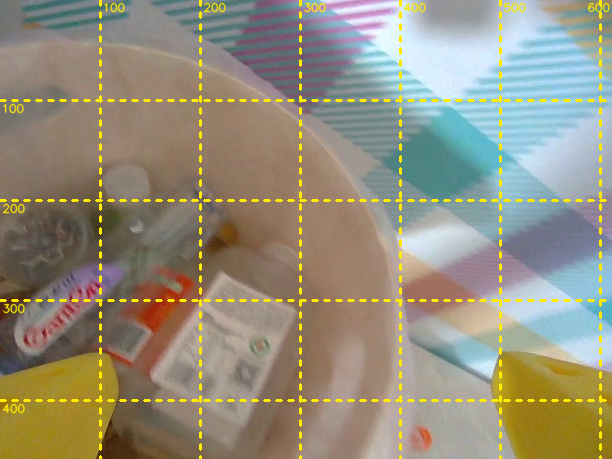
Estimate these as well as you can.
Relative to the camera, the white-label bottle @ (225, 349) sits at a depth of 23.7 centimetres.
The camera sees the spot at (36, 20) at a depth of 34.2 centimetres.
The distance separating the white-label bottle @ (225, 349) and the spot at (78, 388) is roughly 16.4 centimetres.
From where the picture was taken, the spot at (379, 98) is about 32.9 centimetres away.
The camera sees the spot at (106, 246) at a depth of 25.2 centimetres.
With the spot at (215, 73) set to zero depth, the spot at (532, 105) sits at 6.2 centimetres.
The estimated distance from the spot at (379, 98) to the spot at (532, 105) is 12.3 centimetres.
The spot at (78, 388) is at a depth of 7.8 centimetres.
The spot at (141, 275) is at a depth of 25.3 centimetres.
